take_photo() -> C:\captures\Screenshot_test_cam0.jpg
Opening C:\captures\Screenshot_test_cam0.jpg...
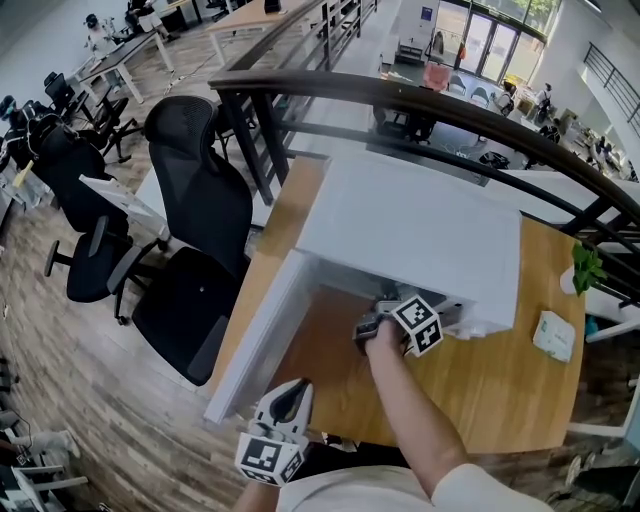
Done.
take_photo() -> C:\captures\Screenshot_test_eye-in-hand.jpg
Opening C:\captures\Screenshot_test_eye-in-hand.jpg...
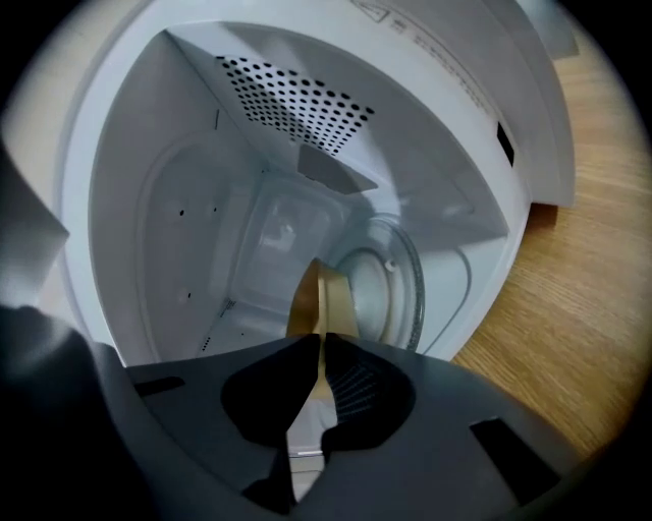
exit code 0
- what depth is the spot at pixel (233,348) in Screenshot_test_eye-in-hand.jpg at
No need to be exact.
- I'd say 24 cm.
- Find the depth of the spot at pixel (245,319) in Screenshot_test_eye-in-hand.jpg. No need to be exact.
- Around 31 cm.
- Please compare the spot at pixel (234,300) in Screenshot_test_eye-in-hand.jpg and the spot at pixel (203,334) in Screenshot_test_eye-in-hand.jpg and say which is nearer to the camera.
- Looks like the spot at pixel (203,334) in Screenshot_test_eye-in-hand.jpg.
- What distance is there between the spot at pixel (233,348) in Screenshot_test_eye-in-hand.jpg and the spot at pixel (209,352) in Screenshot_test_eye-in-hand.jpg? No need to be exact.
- I get 5 cm.
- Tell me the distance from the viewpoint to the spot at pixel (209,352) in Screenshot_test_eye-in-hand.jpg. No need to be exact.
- It's about 20 cm away.
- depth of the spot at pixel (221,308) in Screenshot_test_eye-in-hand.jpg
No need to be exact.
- Close to 30 cm.
